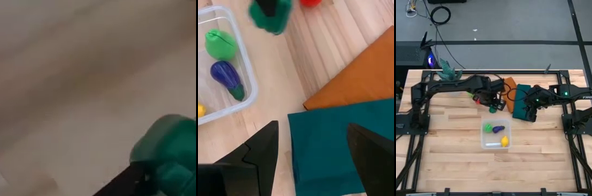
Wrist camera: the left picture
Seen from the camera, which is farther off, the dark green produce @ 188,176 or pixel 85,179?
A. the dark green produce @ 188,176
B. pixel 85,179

B.

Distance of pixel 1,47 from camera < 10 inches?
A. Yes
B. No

A.

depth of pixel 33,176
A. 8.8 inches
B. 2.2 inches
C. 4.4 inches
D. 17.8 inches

A.

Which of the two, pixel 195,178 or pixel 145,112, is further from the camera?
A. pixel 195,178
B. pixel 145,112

B.

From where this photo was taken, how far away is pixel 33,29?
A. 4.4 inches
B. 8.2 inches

B.

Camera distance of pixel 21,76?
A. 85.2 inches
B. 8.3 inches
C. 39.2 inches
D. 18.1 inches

B.

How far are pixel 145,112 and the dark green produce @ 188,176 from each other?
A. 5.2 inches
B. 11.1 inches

A.

